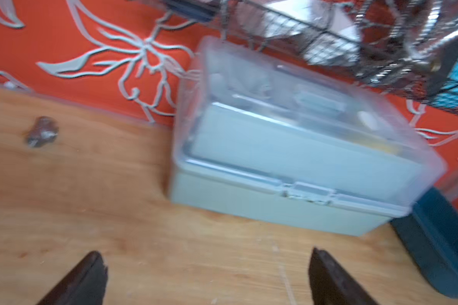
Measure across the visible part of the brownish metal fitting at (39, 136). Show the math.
Physical size ~ 5.9 cm
Edges: (33, 147), (52, 118)
Size in pixels = sqrt((52 - 33)**2 + (147 - 118)**2) = 35 px
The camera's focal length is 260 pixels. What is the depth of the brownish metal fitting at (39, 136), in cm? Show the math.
Depth = focal length * physical size / size in pixels = 260 * 5.9 / 35 = 43.8 cm
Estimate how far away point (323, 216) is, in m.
0.444
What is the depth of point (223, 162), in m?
0.360
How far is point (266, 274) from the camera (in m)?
0.394
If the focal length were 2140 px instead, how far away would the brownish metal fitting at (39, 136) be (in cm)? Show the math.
Depth = focal length * physical size / size in pixels = 2140 * 5.9 / 35 = 360.7 cm
